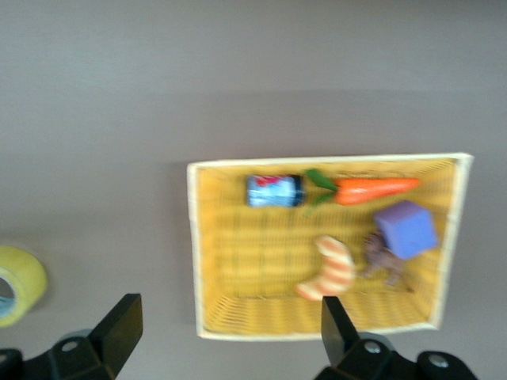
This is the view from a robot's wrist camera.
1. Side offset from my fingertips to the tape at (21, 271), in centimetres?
Left 33.2 cm
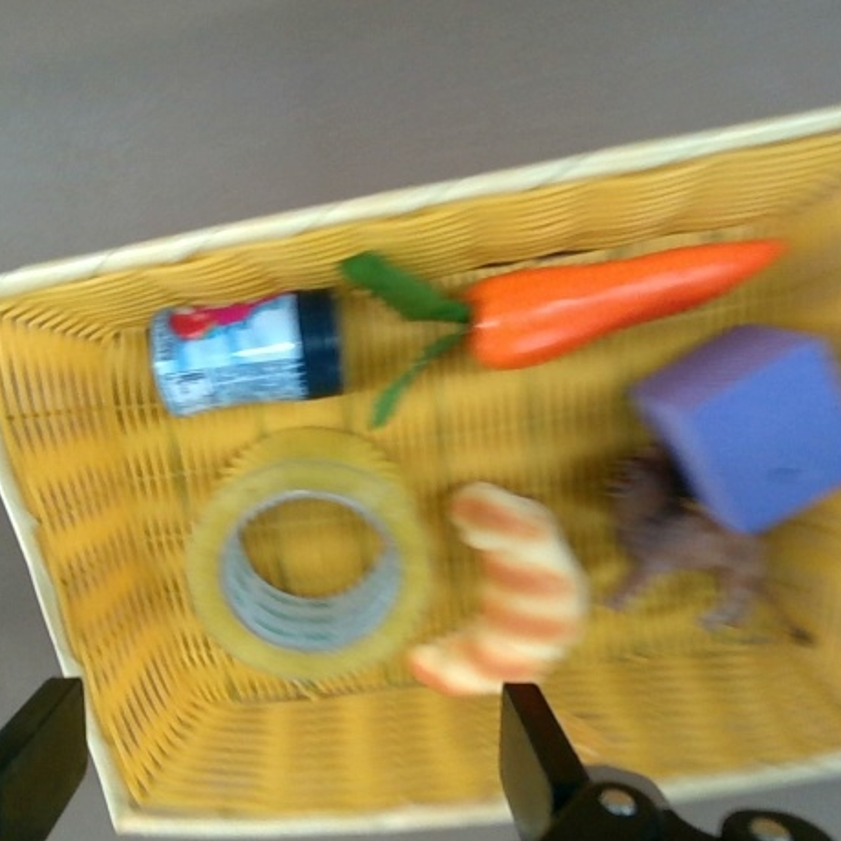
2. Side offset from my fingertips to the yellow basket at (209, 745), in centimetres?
Left 6.3 cm
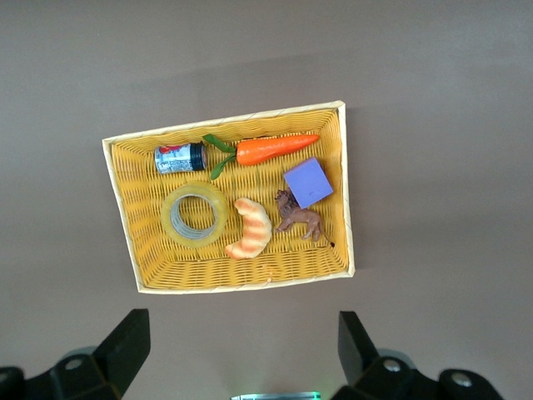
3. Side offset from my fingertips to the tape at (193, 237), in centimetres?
Left 11.9 cm
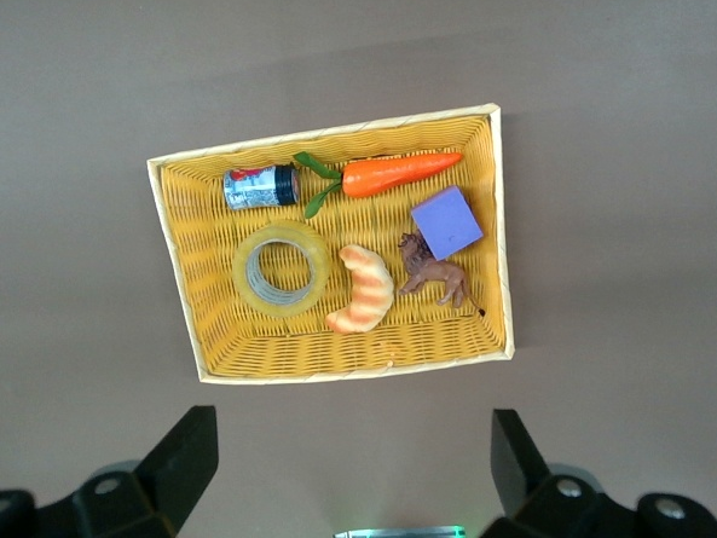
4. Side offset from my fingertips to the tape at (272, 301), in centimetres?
Left 12.8 cm
